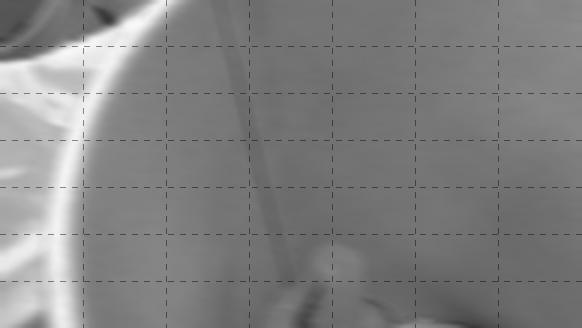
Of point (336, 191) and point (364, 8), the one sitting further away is point (336, 191).
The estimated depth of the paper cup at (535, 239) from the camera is 5.5 inches.
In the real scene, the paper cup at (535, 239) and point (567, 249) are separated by 0.3 inches, point to point.
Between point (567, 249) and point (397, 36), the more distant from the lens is point (567, 249).
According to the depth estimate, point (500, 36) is 4.3 inches from the camera.
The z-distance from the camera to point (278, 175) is 5.0 inches.
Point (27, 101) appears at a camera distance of 8.9 inches.
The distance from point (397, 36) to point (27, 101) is 5.9 inches.
